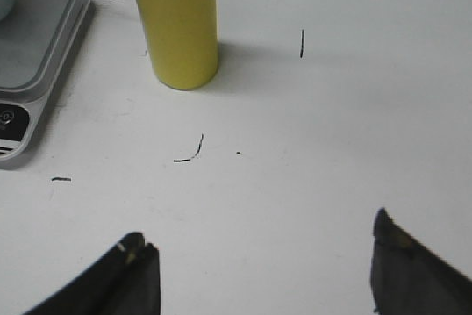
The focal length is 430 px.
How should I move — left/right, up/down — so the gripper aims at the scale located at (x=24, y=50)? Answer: To point right at the scale, I need to shift 8.1 inches left and 0.5 inches up.
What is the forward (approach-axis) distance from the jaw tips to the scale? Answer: The gripper's remaining advance to be level with the scale is 11.2 inches.
